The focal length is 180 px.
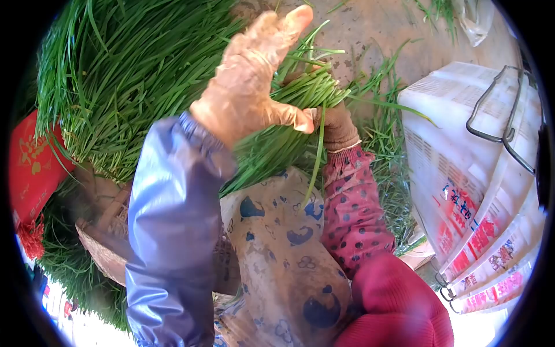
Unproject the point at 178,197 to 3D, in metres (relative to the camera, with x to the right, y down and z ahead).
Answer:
(-0.080, 0.022, 0.123)

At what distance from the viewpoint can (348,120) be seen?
0.245 metres

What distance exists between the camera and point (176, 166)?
0.117 metres

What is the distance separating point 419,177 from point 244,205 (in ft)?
1.721

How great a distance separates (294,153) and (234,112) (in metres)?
0.174

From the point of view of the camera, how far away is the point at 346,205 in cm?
28.0

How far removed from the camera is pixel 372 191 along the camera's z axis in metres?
0.275

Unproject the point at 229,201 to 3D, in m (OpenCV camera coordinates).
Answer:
(-0.092, 0.058, 0.315)

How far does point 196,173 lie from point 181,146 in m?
0.024

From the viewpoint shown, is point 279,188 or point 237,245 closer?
point 237,245

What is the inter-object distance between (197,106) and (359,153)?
0.822 ft

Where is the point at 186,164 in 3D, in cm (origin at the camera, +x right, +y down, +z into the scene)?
(-6.9, -0.4, 11.8)

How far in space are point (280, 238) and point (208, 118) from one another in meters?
0.202

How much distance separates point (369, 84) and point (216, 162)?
404 mm

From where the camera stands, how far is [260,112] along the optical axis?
0.524ft

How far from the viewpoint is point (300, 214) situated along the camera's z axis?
360mm

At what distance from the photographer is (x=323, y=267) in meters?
0.209

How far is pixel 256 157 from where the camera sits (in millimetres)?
311

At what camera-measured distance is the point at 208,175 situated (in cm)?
13.8
